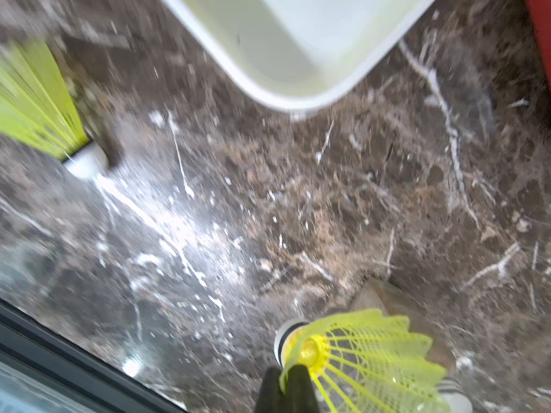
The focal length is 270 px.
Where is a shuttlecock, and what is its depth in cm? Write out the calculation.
Location: (11, 91)
Edges: (16, 139), (57, 66)
Size in pixels = √((57 − 16)² + (139 − 66)²) = 84 px
True size ≈ 5.2 cm
Depth = focal length × true size / size in pixels = 270 × 5.2 / 84 = 16.7 cm
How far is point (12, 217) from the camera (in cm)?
22.7
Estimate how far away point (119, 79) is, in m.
0.200
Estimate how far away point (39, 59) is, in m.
0.162
